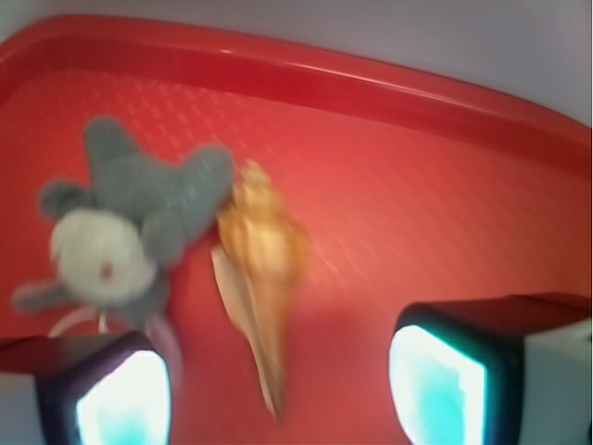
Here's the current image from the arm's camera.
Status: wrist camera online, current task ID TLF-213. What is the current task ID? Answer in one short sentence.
The current task ID is TLF-213.

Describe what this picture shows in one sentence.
A grey plush toy with a whitish face lies next to an orange-brown spiral seashell on a red tray, with two gripper fingers at the bottom of the view.

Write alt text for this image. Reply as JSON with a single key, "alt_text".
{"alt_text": "A spiral seashell and a grey plush toy on a red tray, seen between two gripper fingers"}

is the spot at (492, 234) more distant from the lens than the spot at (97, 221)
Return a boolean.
true

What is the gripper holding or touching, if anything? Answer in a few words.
Nothing, as far as visible

